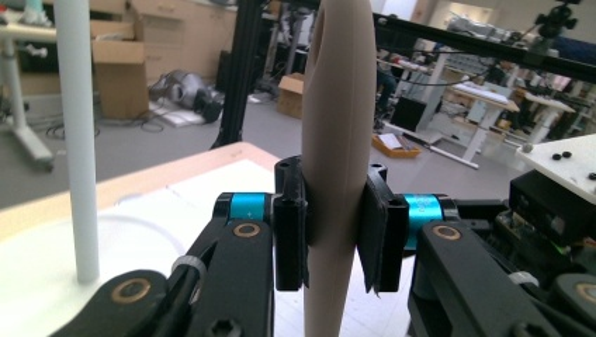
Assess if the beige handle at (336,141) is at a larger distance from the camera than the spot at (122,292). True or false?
True.

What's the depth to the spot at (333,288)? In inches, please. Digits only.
4.0

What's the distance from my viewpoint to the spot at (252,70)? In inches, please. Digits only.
55.1

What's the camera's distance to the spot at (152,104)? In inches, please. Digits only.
92.2

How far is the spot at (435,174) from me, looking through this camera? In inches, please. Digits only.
102.6

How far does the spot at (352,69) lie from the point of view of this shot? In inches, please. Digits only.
3.0

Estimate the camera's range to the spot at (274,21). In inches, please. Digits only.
140.3

